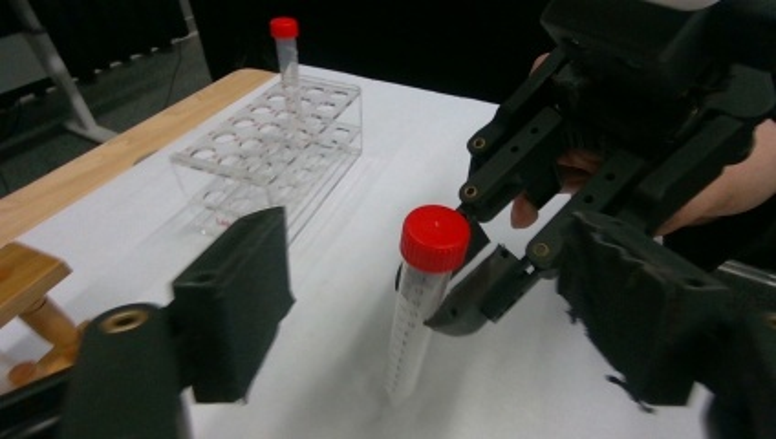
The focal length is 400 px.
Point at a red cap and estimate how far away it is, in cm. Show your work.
Pixel: (434, 233)
Edge pixels: (401, 238), (469, 238)
Size in the image = 469 - 401 = 68 px
Actual size: about 2.1 cm
Distance from the camera = focal length * actual size / size in the image = 400 * 2.1 / 68 = 12.4 cm
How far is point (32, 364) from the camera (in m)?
0.167
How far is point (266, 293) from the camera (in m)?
0.088
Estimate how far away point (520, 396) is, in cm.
23.0
